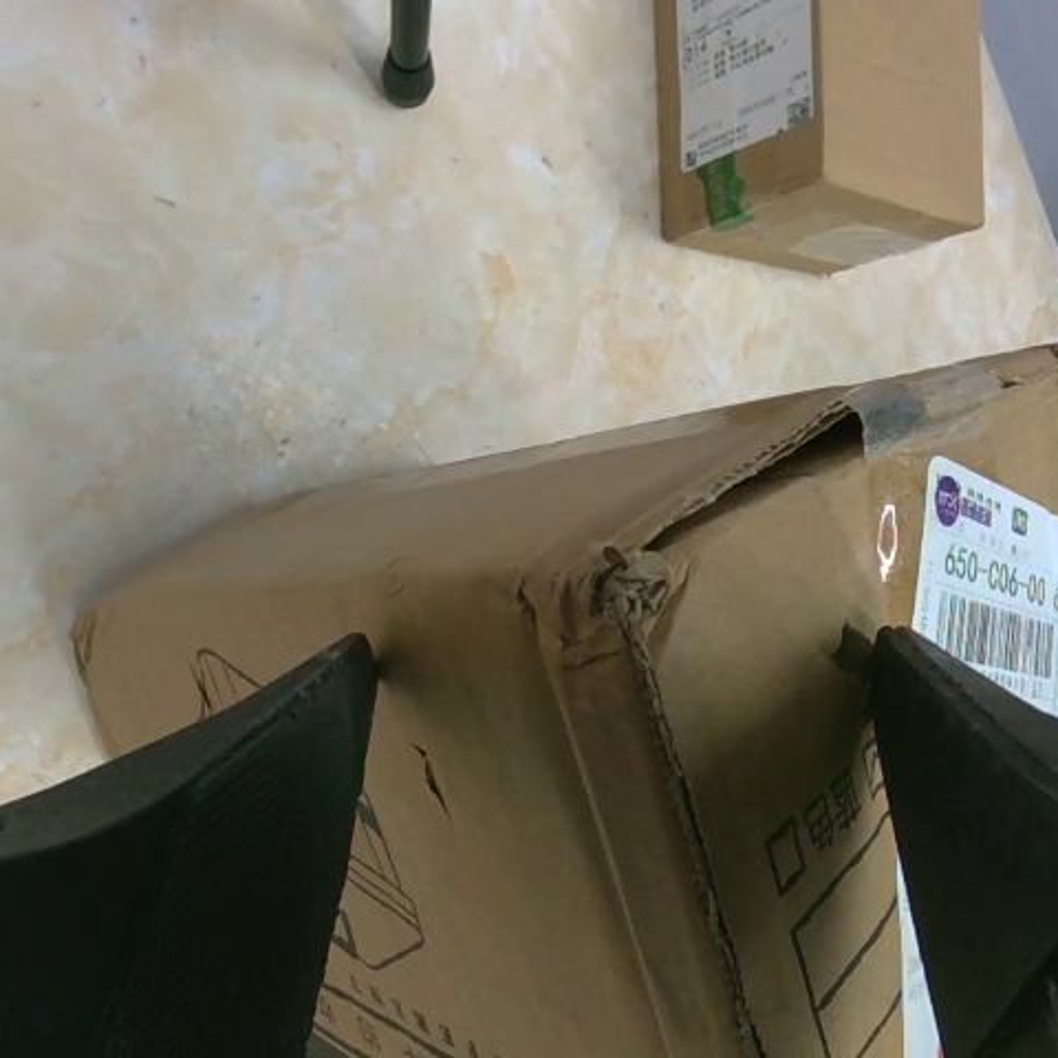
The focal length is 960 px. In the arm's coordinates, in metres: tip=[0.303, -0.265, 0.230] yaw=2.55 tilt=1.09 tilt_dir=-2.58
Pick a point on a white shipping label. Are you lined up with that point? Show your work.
White shipping label: pixel (765, 78)
Going straight down, the gripper lands at: (628, 652)
Gap right in the picture ~ 0.180 m
Gap up in the picture ~ 0.222 m
Picture right, in the arm's axes = (cos(yaw), sin(yaw)) = (cos(2.55), sin(2.55)) = (-0.830, 0.558)
Picture up, in the arm's axes = (-sin(yaw), cos(yaw)) = (-0.558, -0.830)
Move = gap right * picture right + gap up * picture up = 0.180 * (-0.830, 0.558) + 0.222 * (-0.558, -0.830) = (-0.273, -0.084) m
Target = tip + move = (0.303, -0.265) + (-0.273, -0.084) = (0.030, -0.349) m
Distance to move = sqrt((-0.273)**2 + (-0.084)**2) = 0.286 m
Lined up (within 0.02 m)? 0.286 >= 0.02, so no
